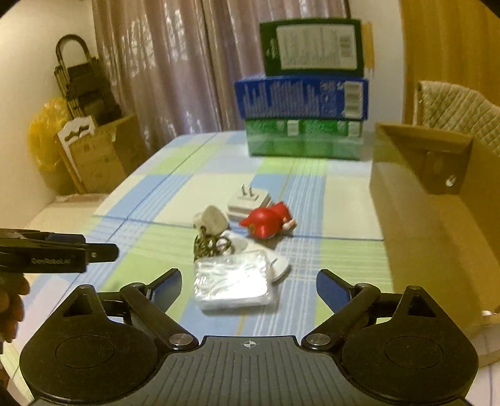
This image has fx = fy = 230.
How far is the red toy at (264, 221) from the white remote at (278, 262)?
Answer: 6.0 centimeters.
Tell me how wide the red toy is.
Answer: 4.3 centimeters.
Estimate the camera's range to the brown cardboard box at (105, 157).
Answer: 105.0 centimeters.
